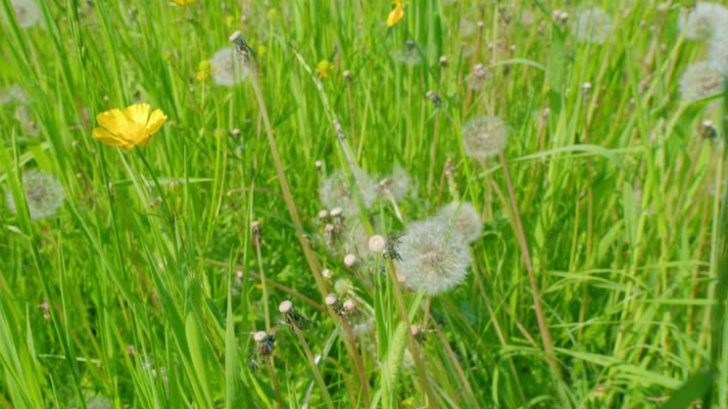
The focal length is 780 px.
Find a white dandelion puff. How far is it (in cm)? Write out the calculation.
Pixel: (433, 257)
Endpoints: (414, 222), (449, 290)
Apparent size = √((449 − 414)² + (290 − 222)²) = 76 px
True size ≈ 3.9 cm
Distance = focal length × true size / apparent size = 780 × 3.9 / 76 = 40.0 cm
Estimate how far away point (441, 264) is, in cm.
39.7
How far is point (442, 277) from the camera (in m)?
0.392
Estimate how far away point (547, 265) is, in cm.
51.1
